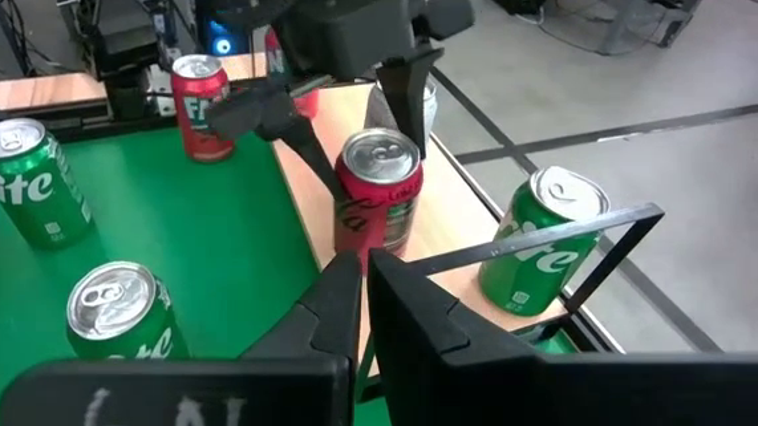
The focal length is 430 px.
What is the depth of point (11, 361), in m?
0.357
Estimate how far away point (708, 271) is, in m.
1.553
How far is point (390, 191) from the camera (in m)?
0.293
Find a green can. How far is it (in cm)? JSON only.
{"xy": [523, 278], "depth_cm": 33.3}
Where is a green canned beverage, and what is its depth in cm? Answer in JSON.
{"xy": [24, 167], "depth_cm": 36.9}
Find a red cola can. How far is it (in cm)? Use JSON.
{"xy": [198, 74], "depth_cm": 47.4}
